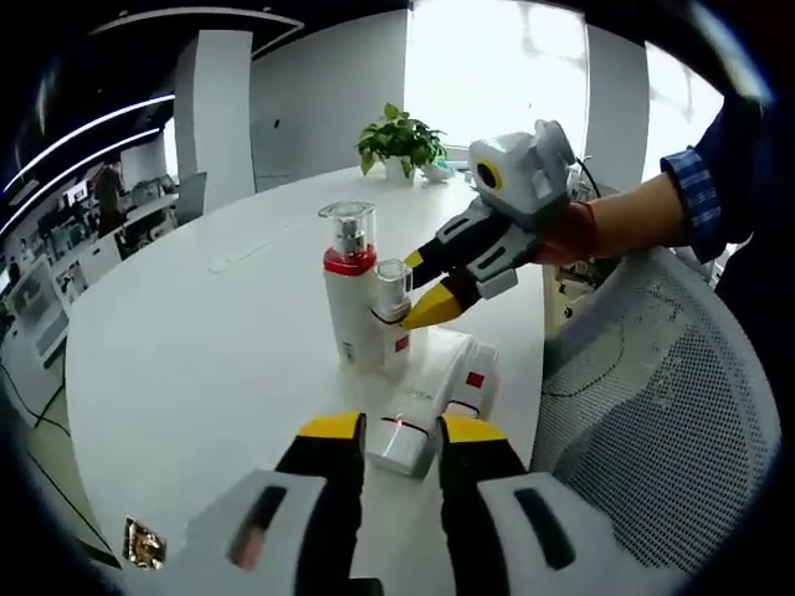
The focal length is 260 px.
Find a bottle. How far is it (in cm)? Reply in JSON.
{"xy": [349, 260], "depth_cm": 19.5}
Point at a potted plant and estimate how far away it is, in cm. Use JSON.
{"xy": [399, 139], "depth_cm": 94.3}
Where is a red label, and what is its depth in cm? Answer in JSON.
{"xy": [476, 379], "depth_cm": 22.7}
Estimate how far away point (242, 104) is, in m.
1.97
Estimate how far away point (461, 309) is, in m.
0.20
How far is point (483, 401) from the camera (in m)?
0.23
